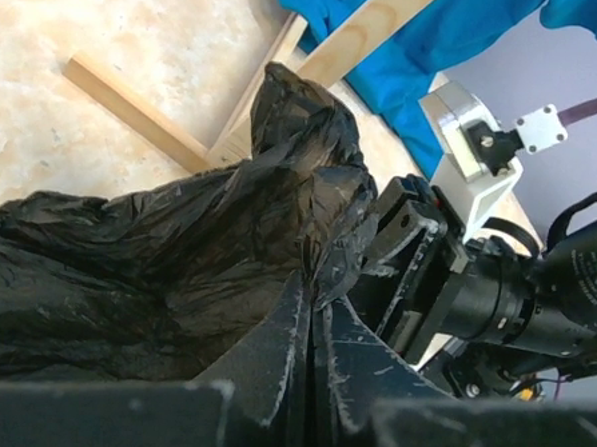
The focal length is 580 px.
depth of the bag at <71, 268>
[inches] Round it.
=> approx. 8in
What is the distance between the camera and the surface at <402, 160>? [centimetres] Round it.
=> approx. 69cm
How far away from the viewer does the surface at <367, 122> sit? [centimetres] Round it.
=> approx. 67cm
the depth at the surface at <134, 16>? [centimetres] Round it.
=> approx. 51cm
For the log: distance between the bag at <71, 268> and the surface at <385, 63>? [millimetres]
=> approx. 544mm
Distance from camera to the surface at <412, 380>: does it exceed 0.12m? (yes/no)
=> no
